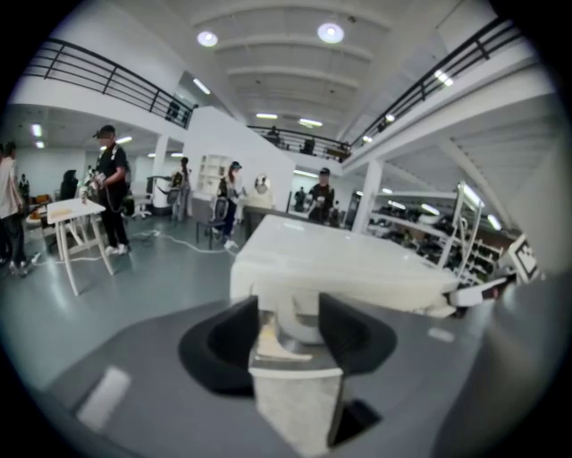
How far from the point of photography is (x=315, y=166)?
436.7cm

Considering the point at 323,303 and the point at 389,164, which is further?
the point at 389,164

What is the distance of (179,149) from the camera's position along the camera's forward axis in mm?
3270

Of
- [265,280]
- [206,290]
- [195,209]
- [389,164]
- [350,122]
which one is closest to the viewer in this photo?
[265,280]

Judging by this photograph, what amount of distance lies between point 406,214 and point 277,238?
2408 mm

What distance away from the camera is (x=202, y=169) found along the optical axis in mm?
3239

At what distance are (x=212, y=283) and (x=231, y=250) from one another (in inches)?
32.99

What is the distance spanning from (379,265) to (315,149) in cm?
529.1

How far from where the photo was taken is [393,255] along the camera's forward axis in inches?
8.56

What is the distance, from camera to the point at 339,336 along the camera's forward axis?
6.6 cm

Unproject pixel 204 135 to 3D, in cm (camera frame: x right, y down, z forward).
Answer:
(-232.9, -268.8, 301.1)

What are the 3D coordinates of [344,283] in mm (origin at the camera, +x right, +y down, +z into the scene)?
(55, 51, 117)

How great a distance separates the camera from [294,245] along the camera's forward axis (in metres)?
0.17

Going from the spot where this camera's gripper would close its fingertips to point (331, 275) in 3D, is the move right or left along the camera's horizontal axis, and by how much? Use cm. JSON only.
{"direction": "right", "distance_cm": 3.3}

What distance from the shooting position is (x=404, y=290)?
0.13 m

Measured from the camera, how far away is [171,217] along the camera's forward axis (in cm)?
276.3

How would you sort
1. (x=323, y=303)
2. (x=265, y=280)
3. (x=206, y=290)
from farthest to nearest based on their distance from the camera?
(x=206, y=290) → (x=265, y=280) → (x=323, y=303)

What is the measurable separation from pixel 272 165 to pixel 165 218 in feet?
10.04

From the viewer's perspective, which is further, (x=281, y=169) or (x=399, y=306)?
(x=281, y=169)

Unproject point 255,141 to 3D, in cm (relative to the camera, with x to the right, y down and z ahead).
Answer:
(-83.8, -238.7, 321.3)

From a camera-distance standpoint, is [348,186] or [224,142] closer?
[224,142]

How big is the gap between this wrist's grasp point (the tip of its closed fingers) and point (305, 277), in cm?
1.5

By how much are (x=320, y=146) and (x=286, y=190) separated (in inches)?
95.37

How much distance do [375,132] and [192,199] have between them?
4.72 metres

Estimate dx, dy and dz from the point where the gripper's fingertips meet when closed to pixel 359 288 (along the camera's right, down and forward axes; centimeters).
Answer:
(6.6, 0.6, 1.0)

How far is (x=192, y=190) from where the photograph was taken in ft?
10.96

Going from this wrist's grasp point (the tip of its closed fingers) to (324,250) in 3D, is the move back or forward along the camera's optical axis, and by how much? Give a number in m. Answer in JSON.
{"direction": "forward", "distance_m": 0.061}
